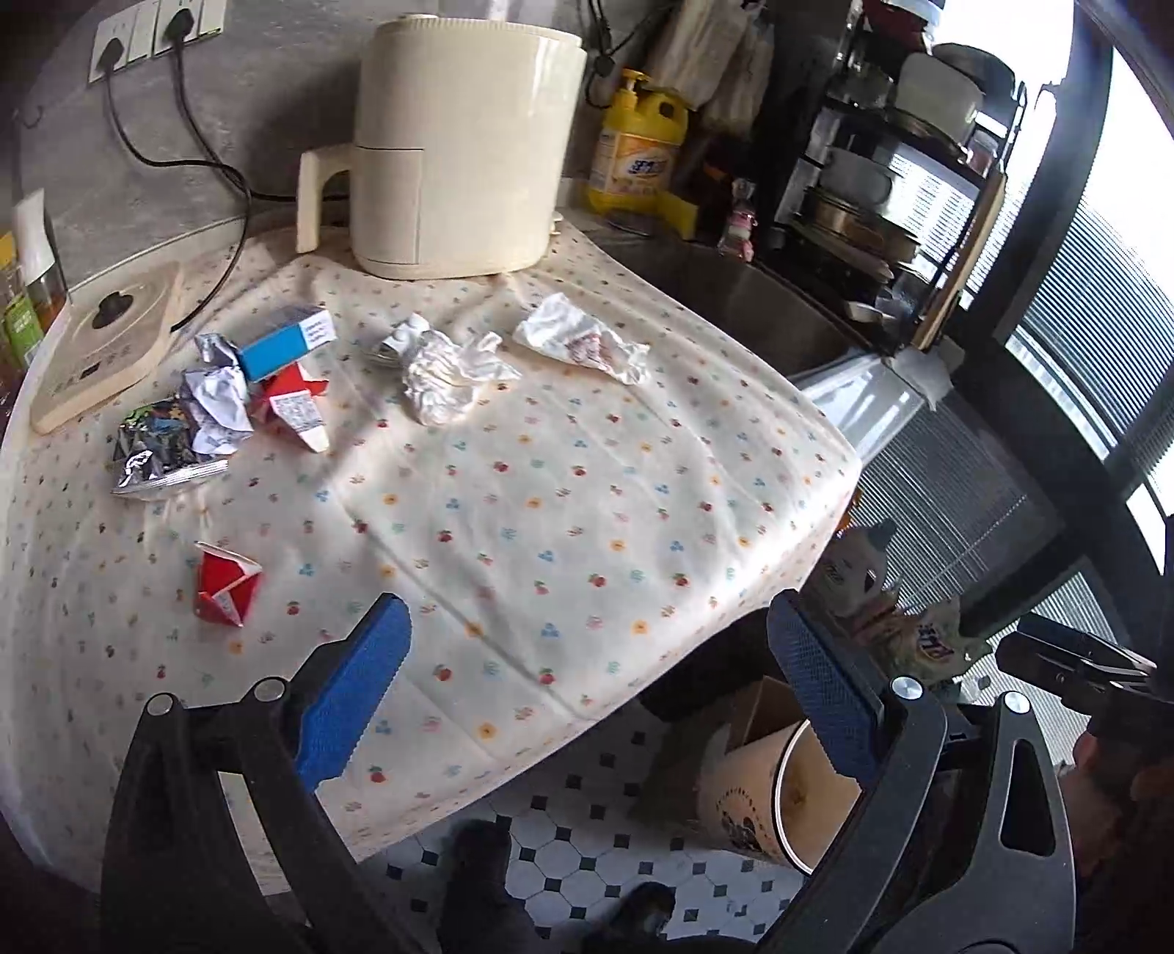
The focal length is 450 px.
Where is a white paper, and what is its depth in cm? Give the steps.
Pixel: (556, 329)
Edges: (531, 313), (646, 368)
Size in pixels = sqrt((646 - 531)^2 + (368 - 313)^2) = 127 px
True size ≈ 9.9 cm
Depth = focal length * true size / size in pixels = 450 * 9.9 / 127 = 35.1 cm
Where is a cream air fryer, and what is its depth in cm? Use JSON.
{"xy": [467, 107], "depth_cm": 26.0}
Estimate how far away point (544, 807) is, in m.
0.82
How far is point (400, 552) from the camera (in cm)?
20.7
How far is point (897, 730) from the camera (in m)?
0.05
